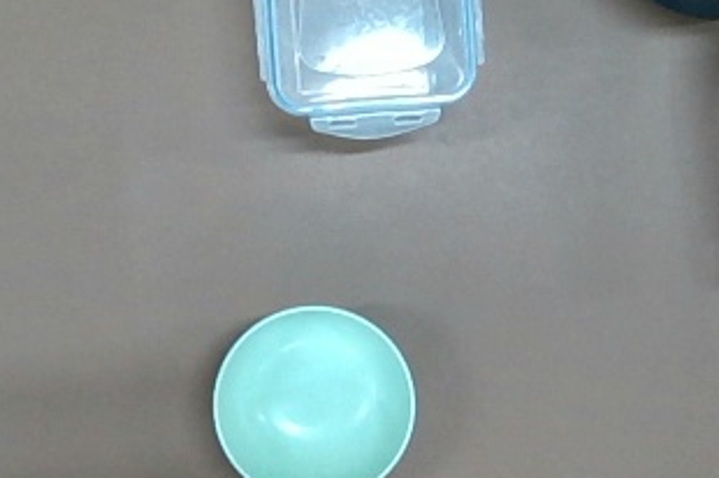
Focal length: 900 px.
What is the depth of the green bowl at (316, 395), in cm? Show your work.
Real size ~ 13.8 cm
Edge pixels: (214, 406), (414, 406)
Size in pixels = 414 - 214 = 200 px
Depth = focal length * real size / size in pixels = 900 * 13.8 / 200 = 62.1 cm
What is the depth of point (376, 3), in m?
0.579
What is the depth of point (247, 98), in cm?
62.0
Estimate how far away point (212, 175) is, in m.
0.625
